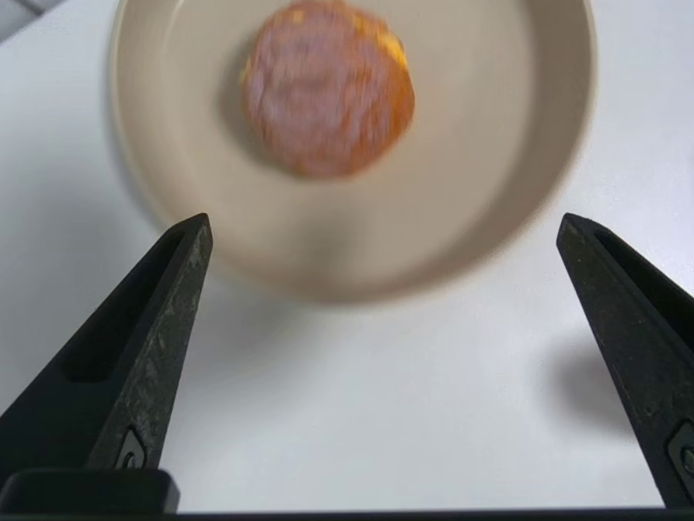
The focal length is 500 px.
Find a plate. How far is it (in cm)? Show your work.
Pixel: (509, 164)
Opposite edges: (117, 132), (582, 132)
Apparent size = 582 - 117 = 465 px
True size: about 20.9 cm
Depth = focal length * true size / apparent size = 500 * 20.9 / 465 = 22.5 cm
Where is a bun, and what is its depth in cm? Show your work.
Pixel: (326, 87)
Opposite edges: (242, 106), (407, 68)
Apparent size = sqrt((407 - 242)^2 + (106 - 68)^2) = 169 px
True size: about 7.4 cm
Depth = focal length * true size / apparent size = 500 * 7.4 / 169 = 21.9 cm
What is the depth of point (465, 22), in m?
0.25
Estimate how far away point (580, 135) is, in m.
0.22
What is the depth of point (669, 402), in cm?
8.0
